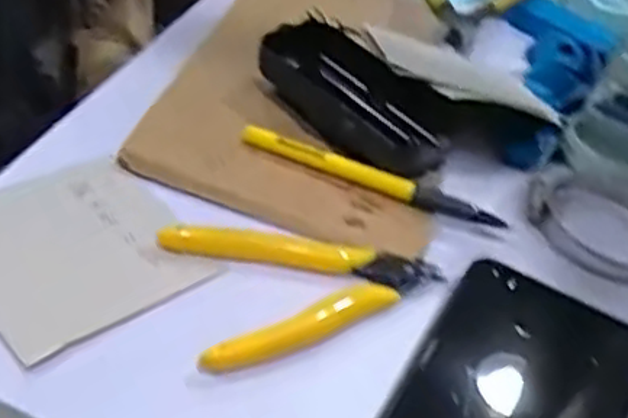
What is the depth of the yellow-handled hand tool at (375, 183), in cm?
38.5
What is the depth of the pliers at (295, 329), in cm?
34.1
